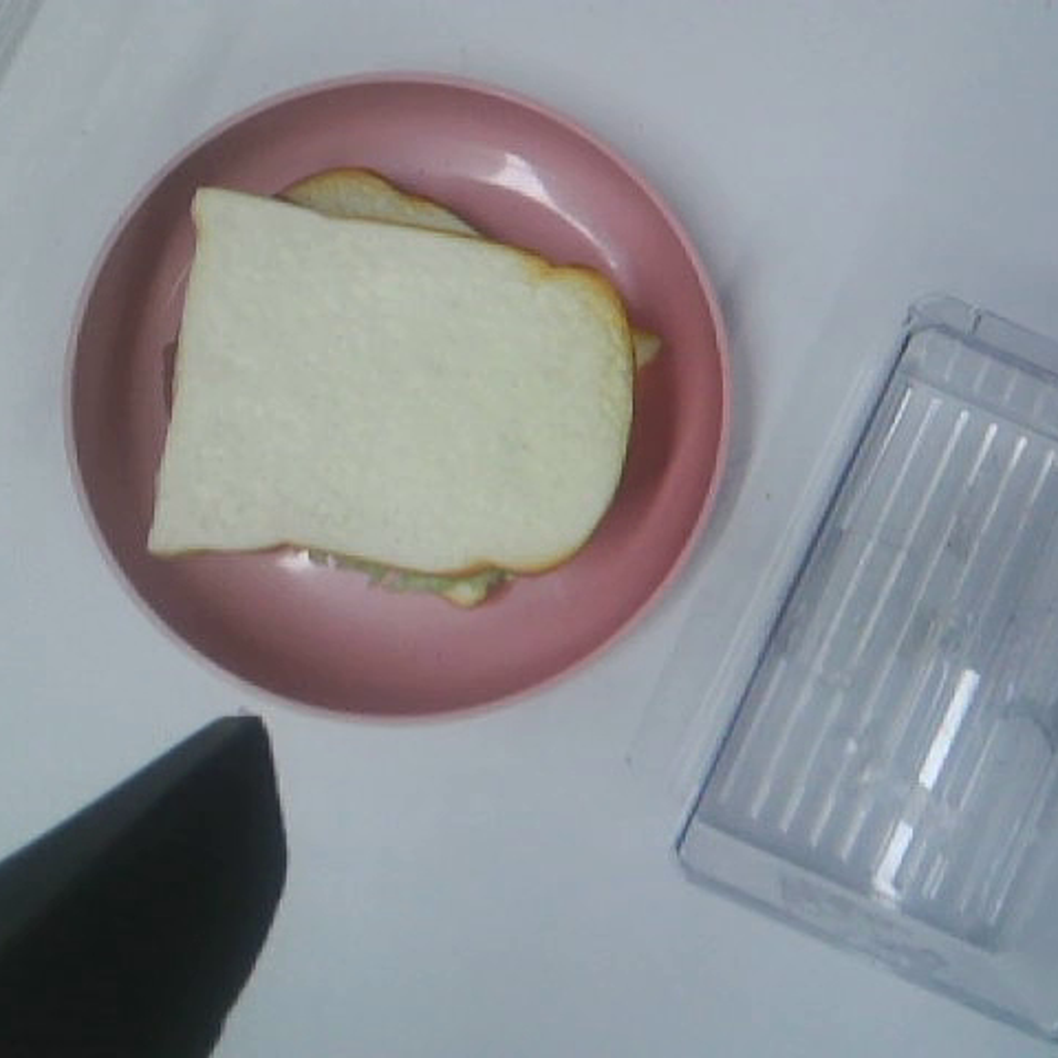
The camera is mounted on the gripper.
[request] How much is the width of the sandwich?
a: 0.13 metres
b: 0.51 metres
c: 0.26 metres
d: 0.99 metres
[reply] a
